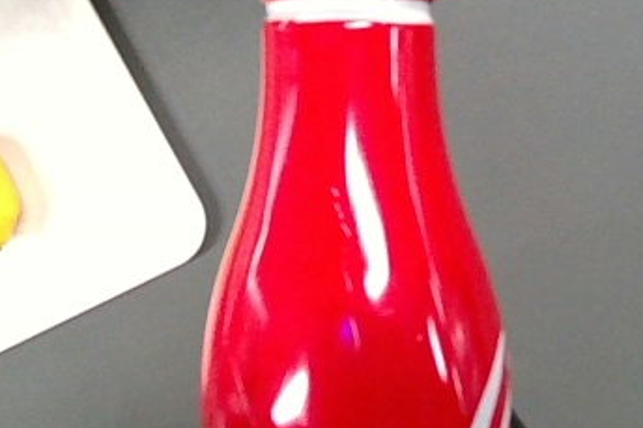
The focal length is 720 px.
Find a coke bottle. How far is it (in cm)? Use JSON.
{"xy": [357, 387], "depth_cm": 10.1}
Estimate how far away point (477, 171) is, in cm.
51.1
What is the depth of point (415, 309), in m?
0.10
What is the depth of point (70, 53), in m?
0.49
